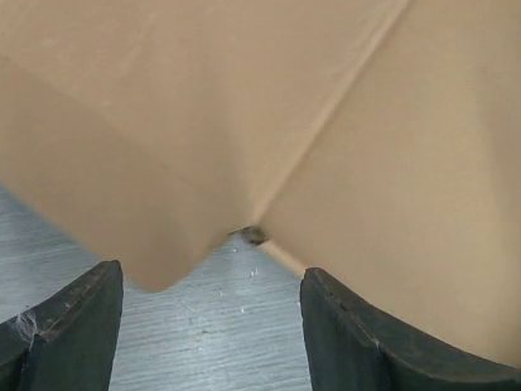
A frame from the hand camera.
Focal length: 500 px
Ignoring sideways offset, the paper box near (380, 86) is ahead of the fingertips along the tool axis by 15.9 cm.
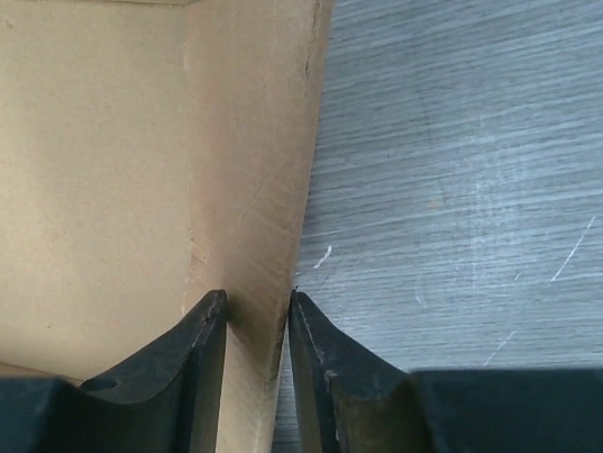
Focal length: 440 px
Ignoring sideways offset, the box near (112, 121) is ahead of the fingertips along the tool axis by 6.7 cm.
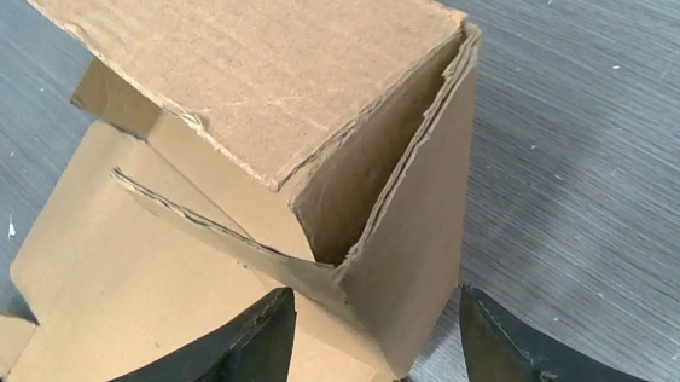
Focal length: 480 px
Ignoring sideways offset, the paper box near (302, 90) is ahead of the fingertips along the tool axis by 0.6 cm.
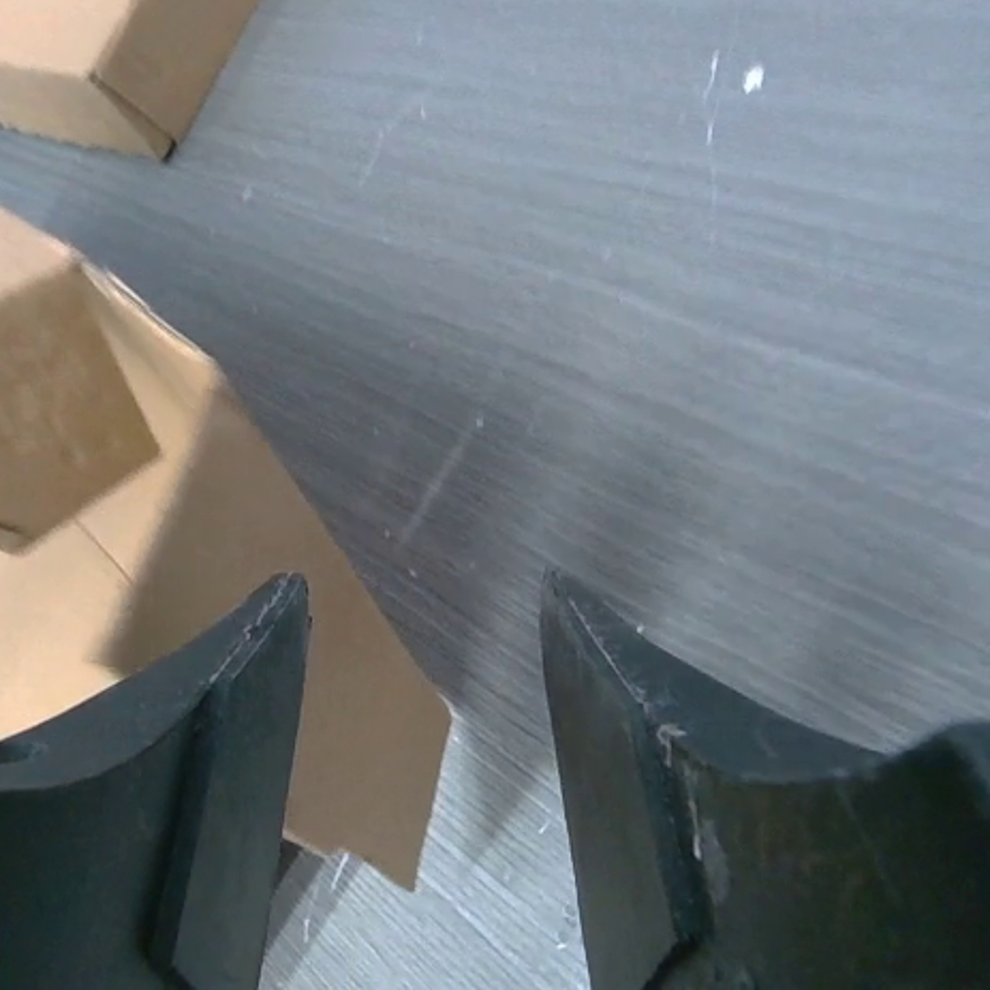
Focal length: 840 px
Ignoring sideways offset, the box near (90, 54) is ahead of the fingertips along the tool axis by 39.5 cm.
